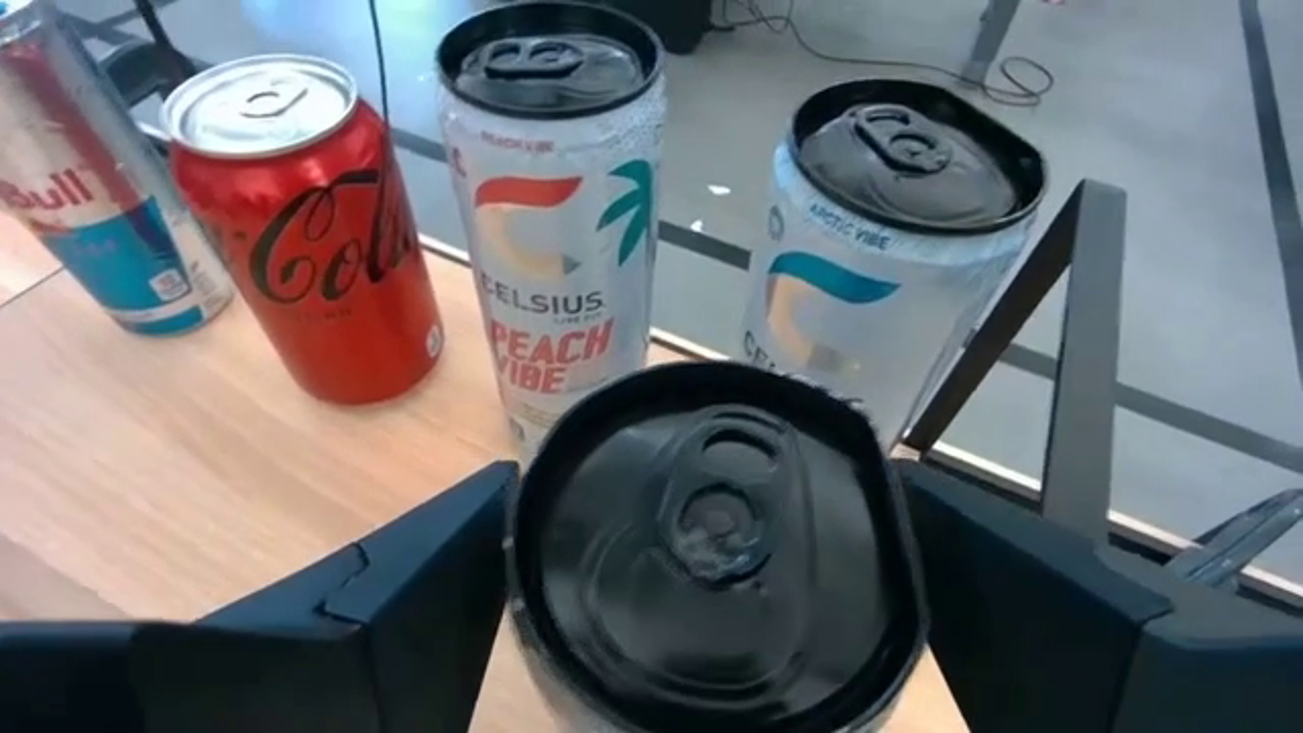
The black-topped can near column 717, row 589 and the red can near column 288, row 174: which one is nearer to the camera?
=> The black-topped can
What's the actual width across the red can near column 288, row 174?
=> Approx. 6.2 centimetres
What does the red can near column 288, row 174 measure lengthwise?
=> Approx. 12.7 centimetres
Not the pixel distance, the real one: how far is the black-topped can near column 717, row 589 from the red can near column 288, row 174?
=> Approx. 17.6 centimetres
